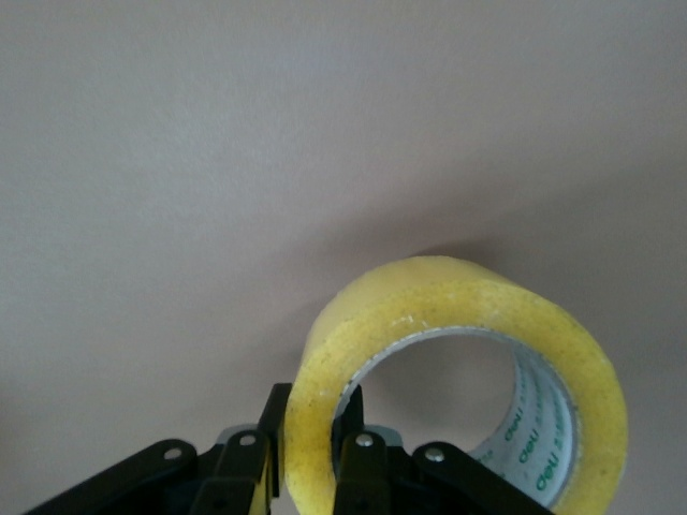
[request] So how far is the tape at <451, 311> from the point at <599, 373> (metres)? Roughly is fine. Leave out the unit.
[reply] 0.05
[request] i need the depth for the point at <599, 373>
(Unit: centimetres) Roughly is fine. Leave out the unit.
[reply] 13
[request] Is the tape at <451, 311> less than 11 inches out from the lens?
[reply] Yep
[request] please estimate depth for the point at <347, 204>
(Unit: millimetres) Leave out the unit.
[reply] 218
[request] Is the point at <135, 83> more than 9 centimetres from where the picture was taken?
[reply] Yep
